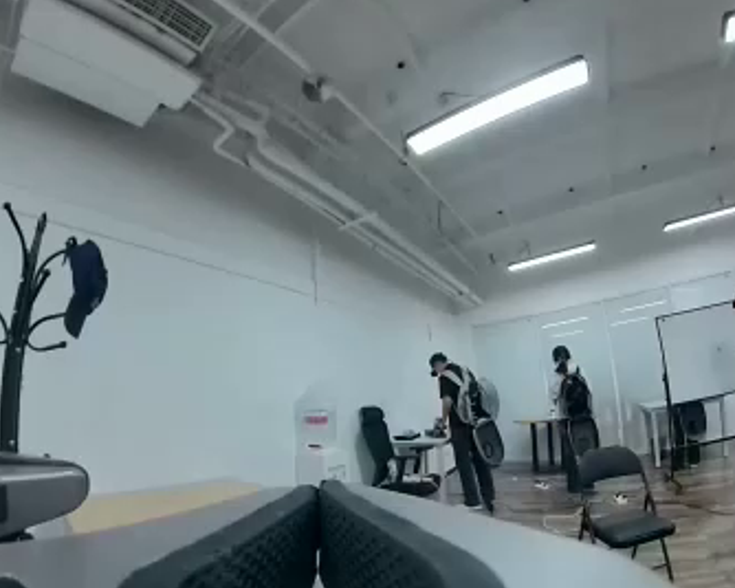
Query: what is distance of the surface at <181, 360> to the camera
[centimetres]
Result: 178.6 centimetres
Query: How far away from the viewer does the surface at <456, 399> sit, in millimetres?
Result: 2906 millimetres
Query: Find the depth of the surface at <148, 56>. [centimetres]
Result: 132.5 centimetres
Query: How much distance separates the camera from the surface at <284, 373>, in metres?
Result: 2.431 metres
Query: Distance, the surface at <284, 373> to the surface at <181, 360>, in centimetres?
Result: 84.1 centimetres
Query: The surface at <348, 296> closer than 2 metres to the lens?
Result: no
